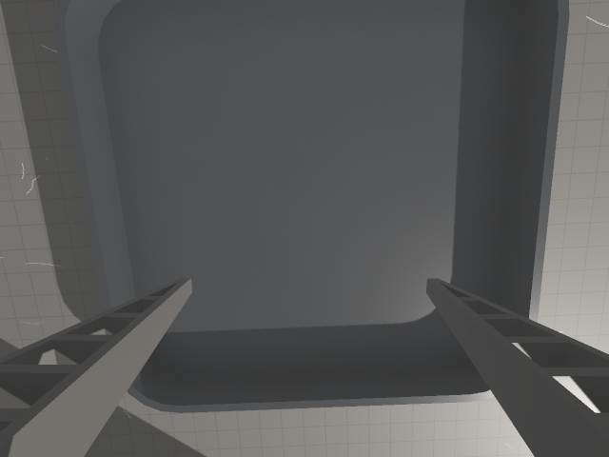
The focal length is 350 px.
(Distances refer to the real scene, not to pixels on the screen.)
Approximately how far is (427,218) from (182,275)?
7.71 inches

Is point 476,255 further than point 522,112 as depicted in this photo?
Yes

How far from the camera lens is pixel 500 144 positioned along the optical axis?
9.98 inches

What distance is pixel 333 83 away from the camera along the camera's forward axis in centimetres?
24.5

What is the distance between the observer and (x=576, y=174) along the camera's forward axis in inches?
10.28

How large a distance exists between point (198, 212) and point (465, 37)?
8.93 inches

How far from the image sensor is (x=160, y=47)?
0.240 meters

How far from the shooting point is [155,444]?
311 mm

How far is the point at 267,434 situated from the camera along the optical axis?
12.15 inches

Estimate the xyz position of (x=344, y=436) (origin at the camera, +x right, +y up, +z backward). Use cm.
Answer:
(3.6, -18.5, -30.9)

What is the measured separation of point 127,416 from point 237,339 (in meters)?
0.125

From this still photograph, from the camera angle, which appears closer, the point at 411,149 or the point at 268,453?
the point at 411,149

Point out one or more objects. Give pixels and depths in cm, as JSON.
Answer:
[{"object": "tray", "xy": [313, 185], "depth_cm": 26.0}]

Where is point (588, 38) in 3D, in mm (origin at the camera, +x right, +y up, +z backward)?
(197, 132, -242)

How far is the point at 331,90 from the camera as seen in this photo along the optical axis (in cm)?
24.6

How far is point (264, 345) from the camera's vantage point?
11.30 inches

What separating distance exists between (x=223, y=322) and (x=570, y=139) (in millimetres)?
299
